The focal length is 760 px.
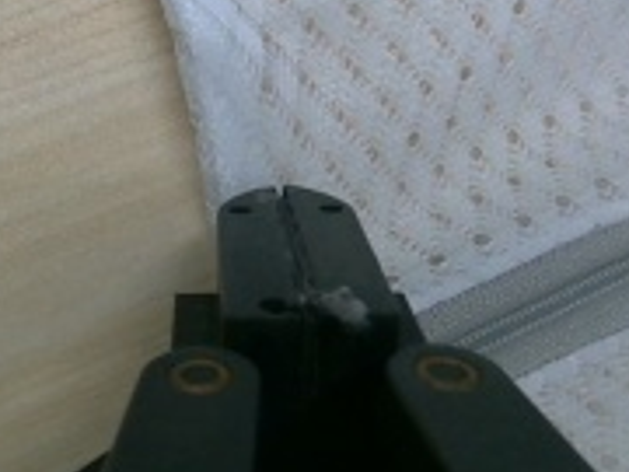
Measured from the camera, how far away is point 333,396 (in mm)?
77

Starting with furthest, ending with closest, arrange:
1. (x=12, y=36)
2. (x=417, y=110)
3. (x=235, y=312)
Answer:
(x=417, y=110) > (x=12, y=36) > (x=235, y=312)

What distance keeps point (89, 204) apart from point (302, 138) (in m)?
0.035

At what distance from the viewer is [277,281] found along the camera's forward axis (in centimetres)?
7.9

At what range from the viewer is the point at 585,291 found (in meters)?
0.122

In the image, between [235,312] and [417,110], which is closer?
[235,312]

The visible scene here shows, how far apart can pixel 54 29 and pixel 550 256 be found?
0.264 feet

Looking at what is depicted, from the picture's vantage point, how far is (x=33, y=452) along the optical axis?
0.104 meters

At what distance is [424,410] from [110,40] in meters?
0.070

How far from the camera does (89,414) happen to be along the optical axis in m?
0.107

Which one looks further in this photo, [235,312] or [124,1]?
[124,1]

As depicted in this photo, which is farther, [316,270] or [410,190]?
[410,190]

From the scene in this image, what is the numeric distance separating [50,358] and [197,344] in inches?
1.39

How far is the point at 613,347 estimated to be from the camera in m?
0.132

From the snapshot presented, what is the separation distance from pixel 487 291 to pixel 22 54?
7.3 cm

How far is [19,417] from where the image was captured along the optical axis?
10.3 cm

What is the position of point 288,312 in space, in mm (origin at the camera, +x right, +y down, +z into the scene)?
(-3, 8, 76)

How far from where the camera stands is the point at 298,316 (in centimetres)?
7.5

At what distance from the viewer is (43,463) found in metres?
0.104

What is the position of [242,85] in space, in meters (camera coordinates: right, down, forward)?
(-0.011, -0.023, 0.115)

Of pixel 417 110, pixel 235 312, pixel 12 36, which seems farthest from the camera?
pixel 417 110

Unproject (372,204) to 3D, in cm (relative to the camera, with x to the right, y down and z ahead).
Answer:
(0.8, -0.5, 12.0)

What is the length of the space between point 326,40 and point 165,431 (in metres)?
0.074
